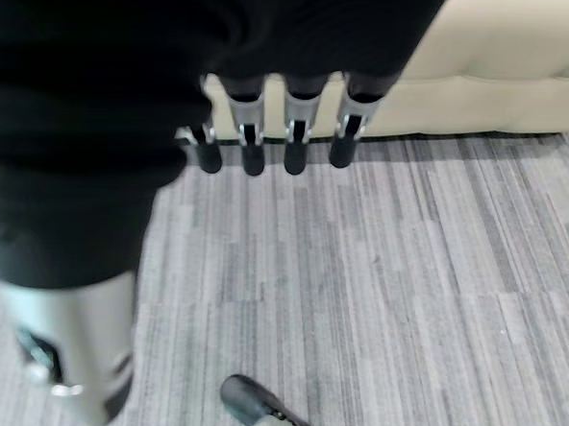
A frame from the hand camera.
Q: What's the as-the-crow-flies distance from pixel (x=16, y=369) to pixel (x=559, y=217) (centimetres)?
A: 121.9
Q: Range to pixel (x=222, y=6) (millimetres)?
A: 59
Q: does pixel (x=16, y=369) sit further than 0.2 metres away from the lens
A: Yes
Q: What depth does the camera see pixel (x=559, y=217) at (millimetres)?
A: 742
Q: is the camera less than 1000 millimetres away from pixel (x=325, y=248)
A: Yes
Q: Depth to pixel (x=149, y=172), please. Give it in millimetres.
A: 68
